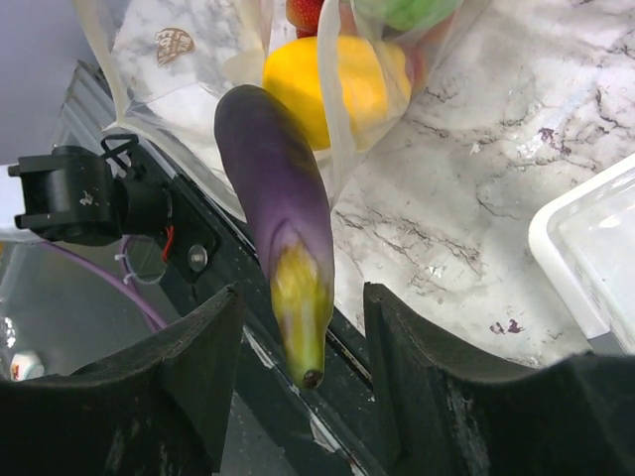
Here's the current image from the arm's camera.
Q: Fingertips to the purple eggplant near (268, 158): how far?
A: around 59 mm
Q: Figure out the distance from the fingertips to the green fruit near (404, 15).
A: around 146 mm
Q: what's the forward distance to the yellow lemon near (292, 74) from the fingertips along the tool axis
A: around 145 mm
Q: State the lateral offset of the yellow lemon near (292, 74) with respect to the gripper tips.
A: 10 mm left
